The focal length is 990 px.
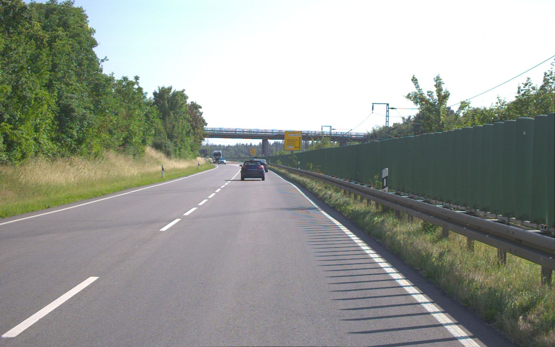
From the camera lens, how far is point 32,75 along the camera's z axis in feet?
134

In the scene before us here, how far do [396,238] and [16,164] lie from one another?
27.9m

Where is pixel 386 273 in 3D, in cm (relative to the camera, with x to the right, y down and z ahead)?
(147, 136, 1310)

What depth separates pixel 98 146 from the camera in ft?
203

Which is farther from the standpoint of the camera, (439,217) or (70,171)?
(70,171)

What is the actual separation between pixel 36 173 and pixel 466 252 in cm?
2717

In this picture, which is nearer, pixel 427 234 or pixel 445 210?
pixel 445 210

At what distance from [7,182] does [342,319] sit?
95.8ft

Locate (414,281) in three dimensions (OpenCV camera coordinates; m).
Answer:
(1.72, 1.37, 12.31)

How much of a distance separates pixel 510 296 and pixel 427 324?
4.10 feet

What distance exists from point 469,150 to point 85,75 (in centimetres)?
4510

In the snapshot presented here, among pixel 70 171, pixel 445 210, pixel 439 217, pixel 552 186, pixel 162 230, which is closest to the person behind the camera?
pixel 552 186

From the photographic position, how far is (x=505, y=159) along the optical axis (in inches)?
508

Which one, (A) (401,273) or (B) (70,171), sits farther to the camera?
(B) (70,171)

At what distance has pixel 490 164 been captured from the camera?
45.0 ft

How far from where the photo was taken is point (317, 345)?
8023mm

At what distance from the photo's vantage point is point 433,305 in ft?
33.6

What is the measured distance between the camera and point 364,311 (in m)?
9.89

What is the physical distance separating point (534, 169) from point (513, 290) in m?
1.51

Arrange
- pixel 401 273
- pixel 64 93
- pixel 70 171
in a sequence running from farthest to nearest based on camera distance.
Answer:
pixel 64 93, pixel 70 171, pixel 401 273

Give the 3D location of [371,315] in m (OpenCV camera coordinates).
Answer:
(0.92, 1.39, 9.54)

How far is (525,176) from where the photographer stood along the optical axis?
38.1ft

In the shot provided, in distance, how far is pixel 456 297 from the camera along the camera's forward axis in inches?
424
